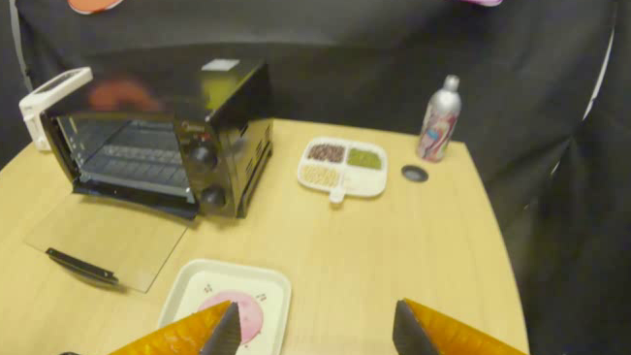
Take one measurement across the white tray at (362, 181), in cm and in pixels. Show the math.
Real size: about 16.3 cm
Edge pixels: (298, 164), (386, 179)
Size in pixels = sqrt((386 - 298)^2 + (179 - 164)^2) = 89 px
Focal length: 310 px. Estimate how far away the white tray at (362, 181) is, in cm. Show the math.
Depth = focal length * real size / size in pixels = 310 * 16.3 / 89 = 56.8 cm
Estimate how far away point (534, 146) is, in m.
0.719
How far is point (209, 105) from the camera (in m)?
0.360
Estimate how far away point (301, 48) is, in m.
0.659
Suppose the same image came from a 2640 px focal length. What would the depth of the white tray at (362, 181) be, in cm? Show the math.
Depth = focal length * real size / size in pixels = 2640 * 16.3 / 89 = 483.5 cm
